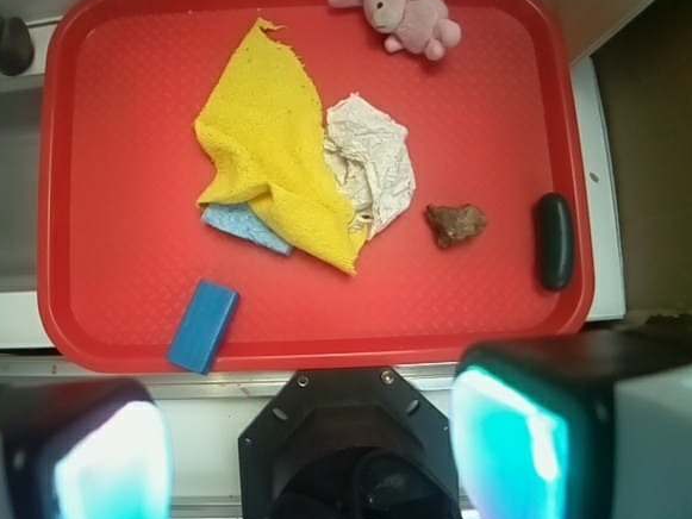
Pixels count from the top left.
What's the camera's distance to the pink bunny located at (405, 13)?
(A) 20.4 centimeters
(B) 30.3 centimeters
Answer:
B
Checking: how far is the red tray located at (119, 317) from my camera right now?
(A) 27.8 centimeters
(B) 19.4 centimeters
Answer:
A
how far the dark teal capsule located at (554, 241) from the blue block located at (204, 326)
(A) 48.8 centimeters
(B) 26.7 centimeters
Answer:
B
Could you tell me how far apart the point at (436, 61) and the pink bunny located at (405, 13) really are?
(A) 3.0 centimeters
(B) 4.6 centimeters
Answer:
B
